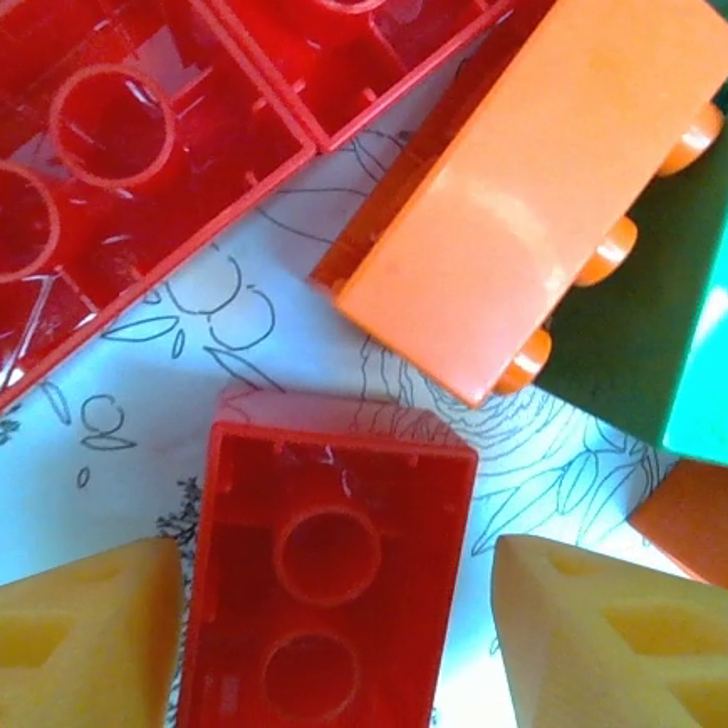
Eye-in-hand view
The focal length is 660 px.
[request] What distance is the small red two-stud plastic brick @ (324, 569) from the camera at?
(a) 4.5 cm
(b) 8.0 cm
[reply] (b)
